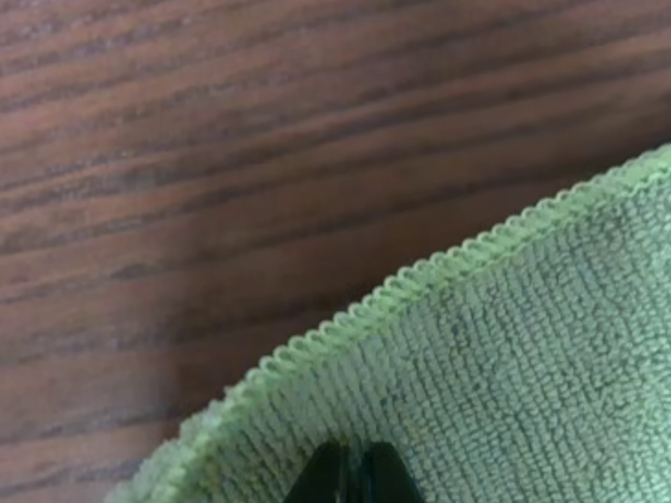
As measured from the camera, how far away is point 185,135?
0.335ft

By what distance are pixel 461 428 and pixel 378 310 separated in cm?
2.3

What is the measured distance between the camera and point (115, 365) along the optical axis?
10.2cm

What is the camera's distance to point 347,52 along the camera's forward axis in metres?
0.100

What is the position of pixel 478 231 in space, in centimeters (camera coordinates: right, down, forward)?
(2.3, -0.3, 9.7)

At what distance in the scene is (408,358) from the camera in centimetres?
9.6

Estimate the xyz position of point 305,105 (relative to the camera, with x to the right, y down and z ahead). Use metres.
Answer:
(-0.005, -0.024, 0.100)

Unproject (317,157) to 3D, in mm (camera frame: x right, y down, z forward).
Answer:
(-3, -16, 100)

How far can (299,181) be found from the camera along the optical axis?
0.328 feet

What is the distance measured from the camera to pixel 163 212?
0.102 m

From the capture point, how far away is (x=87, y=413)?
102 mm

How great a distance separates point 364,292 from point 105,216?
4.6cm

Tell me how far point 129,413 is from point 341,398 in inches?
1.43

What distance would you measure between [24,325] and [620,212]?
0.330ft

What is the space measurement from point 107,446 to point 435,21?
9.0 cm

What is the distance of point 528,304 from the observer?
0.095 meters

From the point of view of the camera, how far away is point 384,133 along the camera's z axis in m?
0.099
